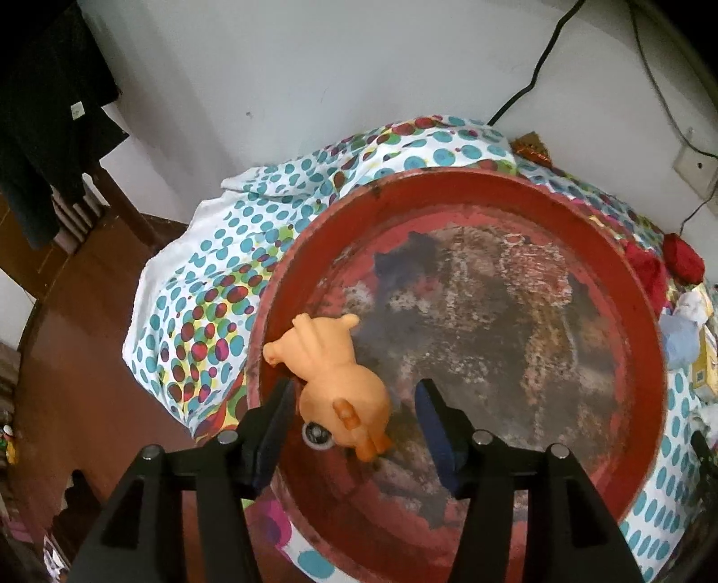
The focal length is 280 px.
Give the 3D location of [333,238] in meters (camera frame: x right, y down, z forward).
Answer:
(-0.016, -0.053, 0.201)

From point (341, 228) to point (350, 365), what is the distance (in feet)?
0.369

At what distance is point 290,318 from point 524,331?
16.8cm

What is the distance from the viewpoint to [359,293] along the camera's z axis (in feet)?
0.657

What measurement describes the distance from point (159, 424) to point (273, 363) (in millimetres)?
1007

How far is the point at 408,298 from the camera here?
195 mm

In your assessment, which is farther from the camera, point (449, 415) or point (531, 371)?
point (531, 371)

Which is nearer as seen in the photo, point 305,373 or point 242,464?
point 242,464

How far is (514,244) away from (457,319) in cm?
9.8

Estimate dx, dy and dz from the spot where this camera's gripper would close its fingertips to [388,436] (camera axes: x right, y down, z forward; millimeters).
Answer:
(21, 42, 23)

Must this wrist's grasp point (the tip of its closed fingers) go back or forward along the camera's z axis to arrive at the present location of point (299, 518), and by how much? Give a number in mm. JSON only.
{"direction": "back", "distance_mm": 27}

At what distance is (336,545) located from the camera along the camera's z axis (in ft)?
0.321

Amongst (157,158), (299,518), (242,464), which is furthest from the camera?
(157,158)

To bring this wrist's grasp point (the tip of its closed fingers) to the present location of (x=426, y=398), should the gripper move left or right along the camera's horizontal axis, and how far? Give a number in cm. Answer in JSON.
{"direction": "right", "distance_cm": 2.9}

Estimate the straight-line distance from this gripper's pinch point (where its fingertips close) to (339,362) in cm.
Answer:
1.2

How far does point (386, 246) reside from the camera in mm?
218

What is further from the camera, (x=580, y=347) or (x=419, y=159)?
(x=419, y=159)

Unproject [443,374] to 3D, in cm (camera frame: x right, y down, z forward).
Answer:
(5.7, 4.2, 16.9)

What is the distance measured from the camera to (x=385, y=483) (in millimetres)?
140

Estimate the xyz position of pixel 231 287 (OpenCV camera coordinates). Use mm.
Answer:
(-159, -28, 331)

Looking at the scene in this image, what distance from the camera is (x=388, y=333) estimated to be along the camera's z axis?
18.4cm

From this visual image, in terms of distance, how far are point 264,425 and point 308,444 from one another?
0.150 ft

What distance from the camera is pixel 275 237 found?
0.369m

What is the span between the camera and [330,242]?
0.661 ft

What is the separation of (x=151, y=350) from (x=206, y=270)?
0.153m

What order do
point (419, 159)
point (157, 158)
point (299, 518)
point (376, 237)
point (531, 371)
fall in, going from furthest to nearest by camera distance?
1. point (157, 158)
2. point (419, 159)
3. point (376, 237)
4. point (531, 371)
5. point (299, 518)

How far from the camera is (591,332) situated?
16.7 centimetres
